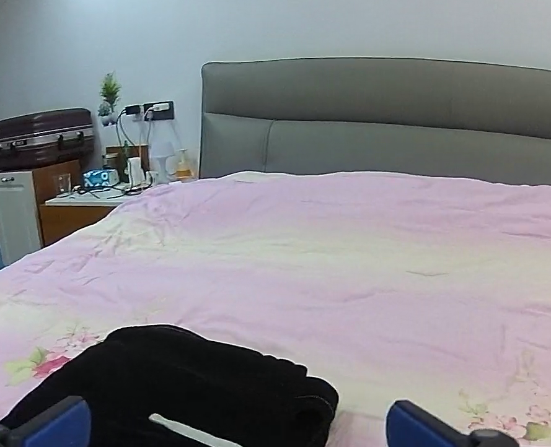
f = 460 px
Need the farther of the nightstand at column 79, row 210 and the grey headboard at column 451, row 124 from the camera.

The nightstand

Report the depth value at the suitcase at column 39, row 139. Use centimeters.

Roughly 192 centimetres

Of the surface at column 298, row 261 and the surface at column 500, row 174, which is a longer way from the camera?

The surface at column 500, row 174

